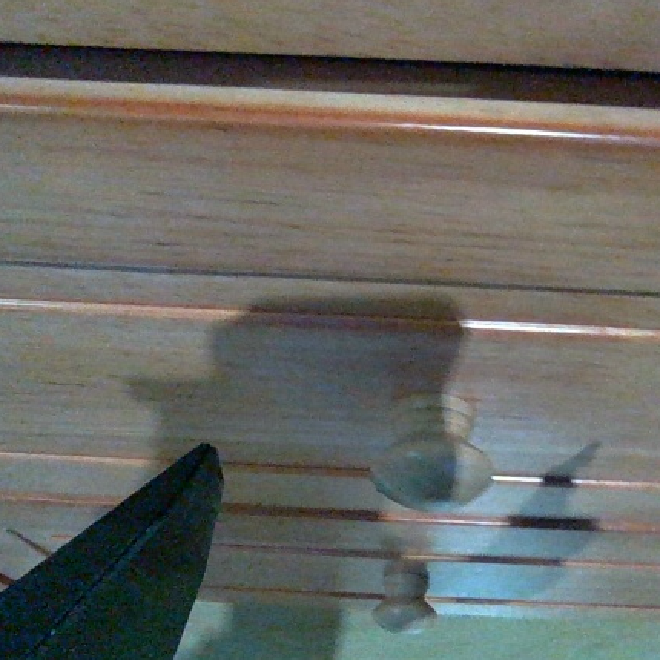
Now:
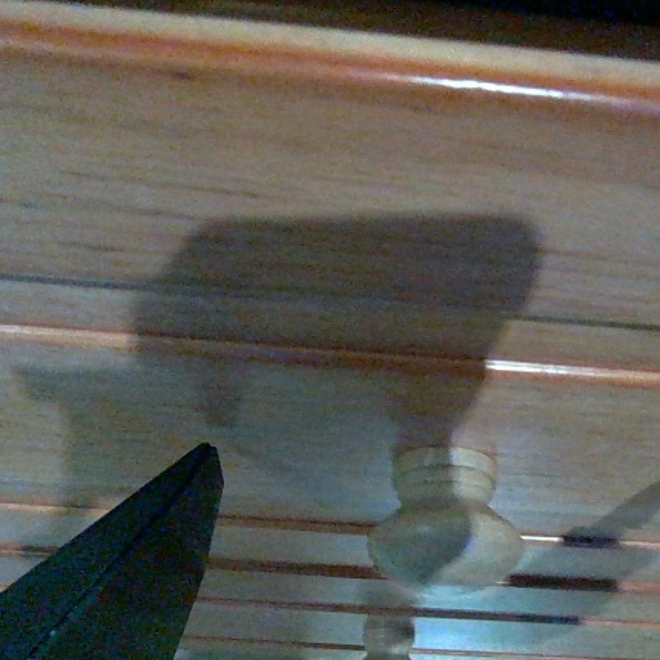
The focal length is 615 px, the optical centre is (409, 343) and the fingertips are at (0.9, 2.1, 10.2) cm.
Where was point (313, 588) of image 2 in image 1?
[339, 534]
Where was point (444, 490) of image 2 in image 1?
[429, 427]
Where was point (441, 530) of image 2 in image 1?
[425, 454]
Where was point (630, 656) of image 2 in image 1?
[628, 602]
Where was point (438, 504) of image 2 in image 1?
[424, 436]
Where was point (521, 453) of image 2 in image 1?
[493, 398]
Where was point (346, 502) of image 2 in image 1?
[358, 448]
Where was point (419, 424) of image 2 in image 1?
[408, 374]
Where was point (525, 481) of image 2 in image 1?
[502, 424]
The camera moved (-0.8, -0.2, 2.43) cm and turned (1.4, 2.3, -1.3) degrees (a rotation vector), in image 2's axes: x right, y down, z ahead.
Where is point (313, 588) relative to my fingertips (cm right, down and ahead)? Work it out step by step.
In image 1: (339, 534)
Lens distortion: small
Corrected for the turn = (339, 534) rotated by (-1.4, -2.3, 1.3) degrees = (309, 550)
Parallax in y = 550 − 588 = -38 px
Pixels from centre = 550 − 343 = 207 px
Depth = (focal length × move down − pixels from centre × move ahead) ÷ parallax = (615 × (-0.2) − 207 × 2.43) ÷ (-38) = (-123 − 503.01) ÷ (-38) = -626.01 ÷ (-38) = 16.5 cm
Right of the camera = (x − centre x) × depth ÷ focal length = (313 − 409) × 16.5 ÷ 615 = -2.6 cm
Down from the camera = (y − centre y) × depth ÷ focal length = (588 − 343) × 16.5 ÷ 615 = 6.6 cm
From the fingertips = (right, down, depth) − fingertips = (-2.6, 6.6, 16.5) − (0.9, 2.1, 10.2) = (-3.5, 4.5, 6.3) cm
Between the fingers? no
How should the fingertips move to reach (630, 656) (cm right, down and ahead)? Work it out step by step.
In image 1: (628, 602)
Lens distortion: small
Corrected for the turn = (628, 602) rotated by (-1.4, -2.3, 1.3) degrees = (597, 621)
Parallax in y = 621 − 656 = -35 px
Pixels from centre = 621 − 343 = 278 px
Depth = (focal length × move down − pixels from centre × move ahead) ÷ parallax = (615 × (-0.2) − 278 × 2.43) ÷ (-35) = (-123 − 675.54) ÷ (-35) = -798.54 ÷ (-35) = 22.8 cm
Right of the camera = (x − centre x) × depth ÷ focal length = (630 − 409) × 22.8 ÷ 615 = 8.2 cm
Down from the camera = (y − centre y) × depth ÷ focal length = (656 − 343) × 22.8 ÷ 615 = 11.6 cm
From the fingertips = (right, down, depth) − fingertips = (8.2, 11.6, 22.8) − (0.9, 2.1, 10.2) = (7.3, 9.5, 12.6) cm
Between the fingers? no
